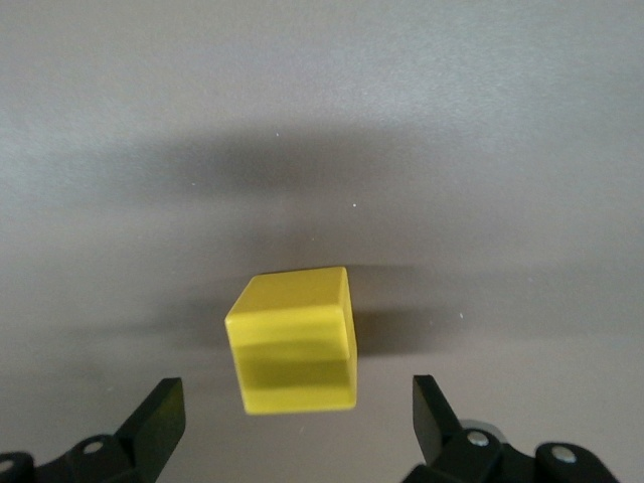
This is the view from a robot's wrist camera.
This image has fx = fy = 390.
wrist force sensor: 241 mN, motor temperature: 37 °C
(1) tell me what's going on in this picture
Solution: a yellow block sits on a smooth grey surface, with the two black fingers of a gripper open at the bottom edge of the view.
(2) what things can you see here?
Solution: a yellow block, a plain grey surface and two black gripper fingers.
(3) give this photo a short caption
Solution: yellow block near an open gripper
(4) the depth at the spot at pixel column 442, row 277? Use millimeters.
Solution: ~198 mm.
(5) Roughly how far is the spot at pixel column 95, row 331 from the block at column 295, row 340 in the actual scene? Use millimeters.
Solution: ~140 mm.
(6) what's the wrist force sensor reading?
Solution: 241 mN
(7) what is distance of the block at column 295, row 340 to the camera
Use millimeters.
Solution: ~160 mm.
